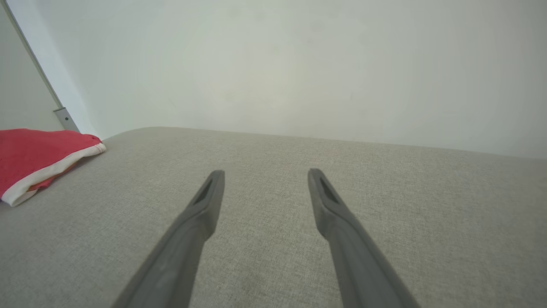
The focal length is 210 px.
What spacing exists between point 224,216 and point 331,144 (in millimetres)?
201

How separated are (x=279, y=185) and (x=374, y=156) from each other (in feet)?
0.453

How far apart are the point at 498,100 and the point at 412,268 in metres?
0.402

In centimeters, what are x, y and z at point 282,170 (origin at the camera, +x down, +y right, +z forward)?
(0.1, 0.9, 25.5)

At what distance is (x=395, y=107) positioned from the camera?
412 millimetres

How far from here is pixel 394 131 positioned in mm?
435

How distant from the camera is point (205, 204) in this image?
8.5cm

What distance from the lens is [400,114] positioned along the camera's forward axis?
0.414 meters

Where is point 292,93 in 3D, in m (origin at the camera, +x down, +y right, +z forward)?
(-0.177, 0.040, 0.483)

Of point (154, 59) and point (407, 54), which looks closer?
point (407, 54)

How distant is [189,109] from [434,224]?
2.138ft

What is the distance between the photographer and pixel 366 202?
194 mm

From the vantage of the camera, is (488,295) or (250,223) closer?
(488,295)

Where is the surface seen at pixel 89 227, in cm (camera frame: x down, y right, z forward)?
(6.1, -19.4, 21.0)

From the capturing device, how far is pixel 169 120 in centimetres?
69.7

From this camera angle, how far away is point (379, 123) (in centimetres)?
43.9

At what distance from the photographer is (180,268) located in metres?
0.062

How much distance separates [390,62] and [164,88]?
611 mm

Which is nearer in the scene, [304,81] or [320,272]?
[320,272]

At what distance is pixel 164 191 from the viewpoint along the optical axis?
0.802ft

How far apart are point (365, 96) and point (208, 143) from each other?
0.325 m

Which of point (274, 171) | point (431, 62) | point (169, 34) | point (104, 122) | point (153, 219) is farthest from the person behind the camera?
point (104, 122)

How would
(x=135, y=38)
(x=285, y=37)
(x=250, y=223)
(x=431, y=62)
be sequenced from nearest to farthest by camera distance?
(x=250, y=223) < (x=431, y=62) < (x=285, y=37) < (x=135, y=38)
